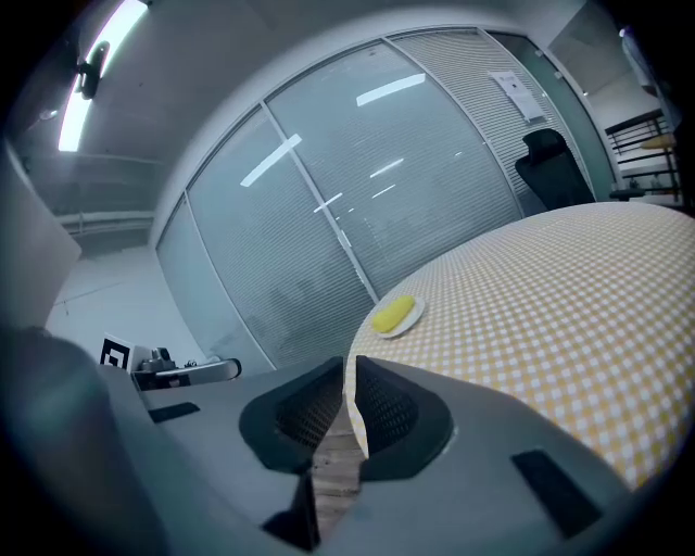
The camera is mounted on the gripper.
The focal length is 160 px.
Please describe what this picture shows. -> A wide-angle view from a gripper shows a table with a checked cloth and a yellow item on a small white plate, in a room with glass partitions.
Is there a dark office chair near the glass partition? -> Yes, there is.
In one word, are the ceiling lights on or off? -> On
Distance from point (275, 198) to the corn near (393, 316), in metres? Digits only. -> 1.022
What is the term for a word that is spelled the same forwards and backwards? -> A palindrome
